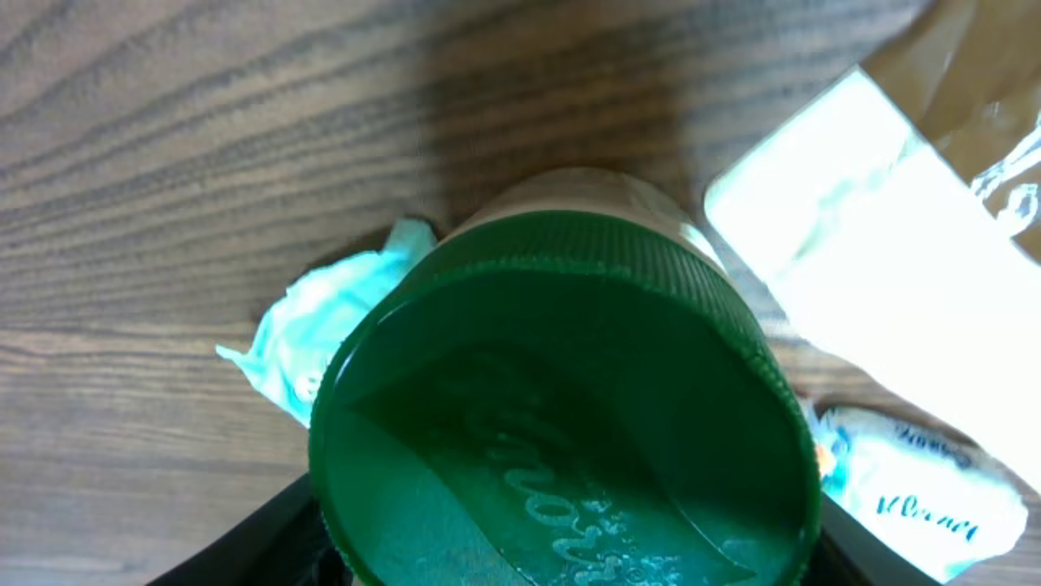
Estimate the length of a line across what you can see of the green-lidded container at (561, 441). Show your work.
Actual span ~ 5.8 cm
Opposite edges: (324, 377), (783, 377)
Span in the image = 783 - 324 = 459 px
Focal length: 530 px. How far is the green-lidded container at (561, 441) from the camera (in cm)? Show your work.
Depth = focal length * actual span / span in the image = 530 * 5.8 / 459 = 6.7 cm
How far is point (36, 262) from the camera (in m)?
0.184
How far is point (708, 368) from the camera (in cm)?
6.4
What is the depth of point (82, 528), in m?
0.286
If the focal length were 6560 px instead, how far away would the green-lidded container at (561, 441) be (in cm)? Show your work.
Depth = focal length * actual span / span in the image = 6560 * 5.8 / 459 = 82.9 cm
